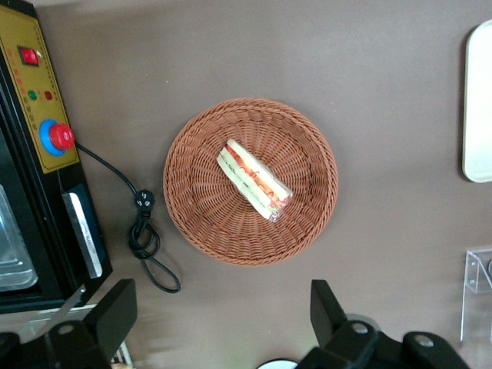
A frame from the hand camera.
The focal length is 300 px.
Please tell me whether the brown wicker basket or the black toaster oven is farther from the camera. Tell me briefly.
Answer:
The brown wicker basket is more distant.
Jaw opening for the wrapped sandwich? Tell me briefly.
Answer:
0.055 meters or so.
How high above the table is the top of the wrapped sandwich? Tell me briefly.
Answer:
Its top is 0.131 meters up.
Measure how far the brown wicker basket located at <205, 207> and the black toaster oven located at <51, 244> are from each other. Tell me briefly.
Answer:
Around 0.254 meters.
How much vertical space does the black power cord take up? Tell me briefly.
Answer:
I'd say 0.024 meters.
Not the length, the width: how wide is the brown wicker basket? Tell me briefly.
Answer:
About 0.295 meters.
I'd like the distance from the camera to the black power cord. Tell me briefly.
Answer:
0.558 meters or so.
